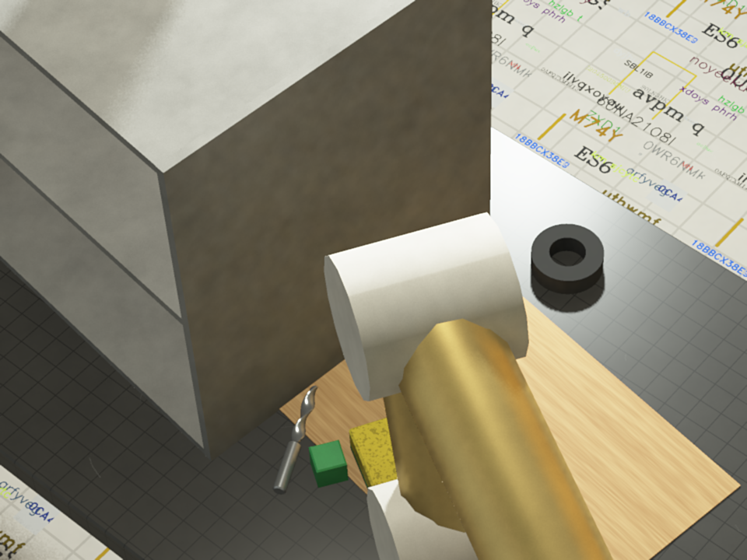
Measured from the camera, the drill bit located at column 294, row 444 is 1.9 m away.
